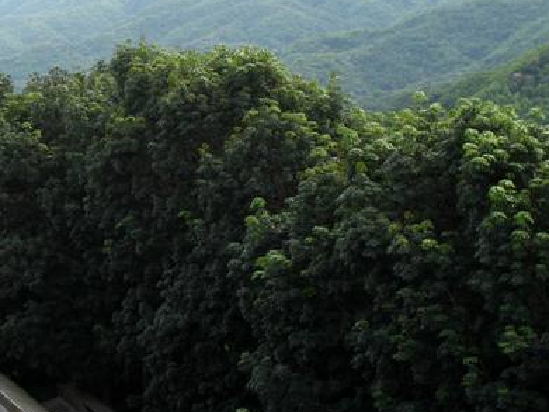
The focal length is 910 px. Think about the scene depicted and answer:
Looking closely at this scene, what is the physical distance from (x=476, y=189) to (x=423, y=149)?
3.76ft

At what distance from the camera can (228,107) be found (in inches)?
631

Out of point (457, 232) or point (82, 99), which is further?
point (82, 99)

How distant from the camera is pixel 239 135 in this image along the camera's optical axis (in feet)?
50.1

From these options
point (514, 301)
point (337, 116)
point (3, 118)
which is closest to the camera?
point (514, 301)

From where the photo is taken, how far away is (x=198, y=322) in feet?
50.0

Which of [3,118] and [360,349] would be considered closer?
[360,349]

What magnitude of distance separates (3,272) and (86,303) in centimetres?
174

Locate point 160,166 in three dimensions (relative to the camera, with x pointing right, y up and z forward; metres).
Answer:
(-2.00, 0.69, 15.86)

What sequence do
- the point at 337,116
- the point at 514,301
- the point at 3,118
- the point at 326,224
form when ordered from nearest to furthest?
the point at 514,301, the point at 326,224, the point at 337,116, the point at 3,118

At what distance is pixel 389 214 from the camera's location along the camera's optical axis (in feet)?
41.3

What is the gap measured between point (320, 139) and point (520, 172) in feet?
13.9

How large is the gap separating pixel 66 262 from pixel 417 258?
8.85 m

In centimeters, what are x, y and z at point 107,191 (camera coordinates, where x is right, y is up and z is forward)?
(-309, 25, 1658)

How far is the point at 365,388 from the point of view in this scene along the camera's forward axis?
42.1 ft

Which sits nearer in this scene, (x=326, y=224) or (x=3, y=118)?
(x=326, y=224)

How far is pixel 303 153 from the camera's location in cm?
1511

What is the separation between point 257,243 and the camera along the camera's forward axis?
13.5 meters

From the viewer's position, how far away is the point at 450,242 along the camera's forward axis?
11941 millimetres

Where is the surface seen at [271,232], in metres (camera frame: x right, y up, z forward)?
(-0.05, -0.39, 13.67)

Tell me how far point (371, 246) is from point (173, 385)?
5.52 m

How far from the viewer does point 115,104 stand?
17.8 meters

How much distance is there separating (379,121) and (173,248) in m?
4.26
